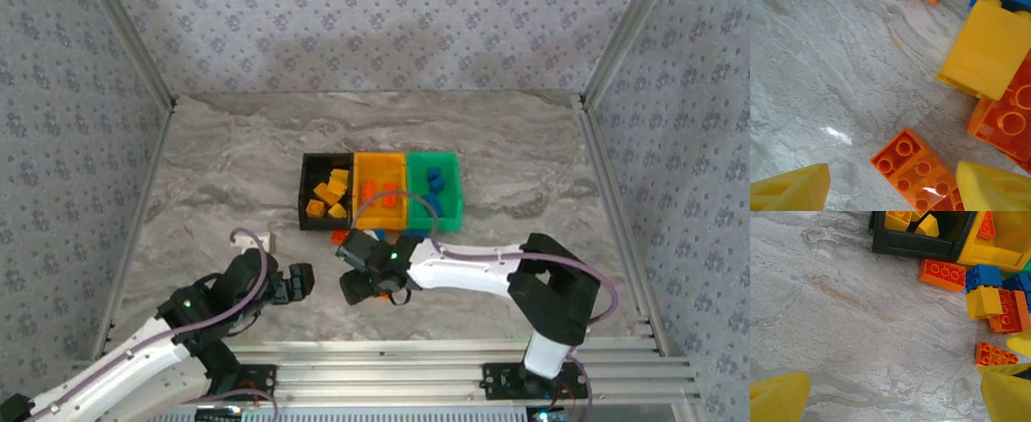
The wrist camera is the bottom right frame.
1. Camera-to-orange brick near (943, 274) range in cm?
Around 23.8 cm.
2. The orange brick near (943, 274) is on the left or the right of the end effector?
Right.
